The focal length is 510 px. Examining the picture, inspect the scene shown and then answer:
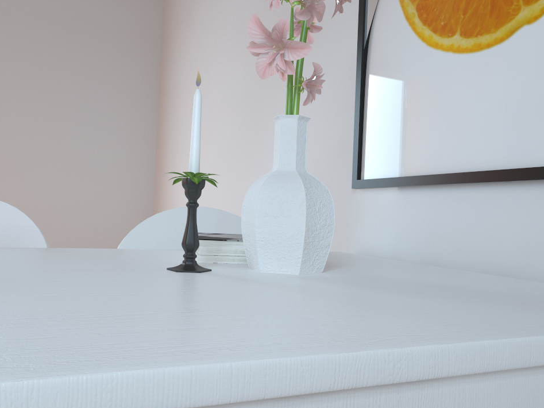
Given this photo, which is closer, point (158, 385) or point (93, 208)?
point (158, 385)

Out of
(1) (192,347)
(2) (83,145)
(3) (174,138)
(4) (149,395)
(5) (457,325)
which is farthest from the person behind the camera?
(2) (83,145)

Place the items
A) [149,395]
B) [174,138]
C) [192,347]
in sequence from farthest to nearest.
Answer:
[174,138]
[192,347]
[149,395]

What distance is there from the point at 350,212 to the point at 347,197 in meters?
0.04

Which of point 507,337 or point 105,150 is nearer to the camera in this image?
point 507,337

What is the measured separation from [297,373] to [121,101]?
319 centimetres

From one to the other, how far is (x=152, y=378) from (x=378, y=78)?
3.55ft

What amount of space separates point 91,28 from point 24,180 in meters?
1.04

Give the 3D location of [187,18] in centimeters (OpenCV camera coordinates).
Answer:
(-47, -104, 282)

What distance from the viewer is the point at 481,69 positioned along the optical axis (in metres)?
0.95

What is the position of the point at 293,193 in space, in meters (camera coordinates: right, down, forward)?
(0.03, -0.02, 0.74)

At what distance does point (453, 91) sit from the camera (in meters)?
1.01

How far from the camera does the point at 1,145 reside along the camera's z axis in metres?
2.94

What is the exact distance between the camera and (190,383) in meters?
0.28

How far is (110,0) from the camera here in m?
3.21

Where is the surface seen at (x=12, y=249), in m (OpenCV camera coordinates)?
(-0.49, 0.08, 0.94)

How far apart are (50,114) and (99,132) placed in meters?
0.31

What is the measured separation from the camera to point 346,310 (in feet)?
1.57

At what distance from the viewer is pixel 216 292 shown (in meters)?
0.55

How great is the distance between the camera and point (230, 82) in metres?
2.16

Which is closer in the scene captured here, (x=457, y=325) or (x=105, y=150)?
(x=457, y=325)

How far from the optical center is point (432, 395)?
37cm

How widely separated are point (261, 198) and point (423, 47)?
582 millimetres
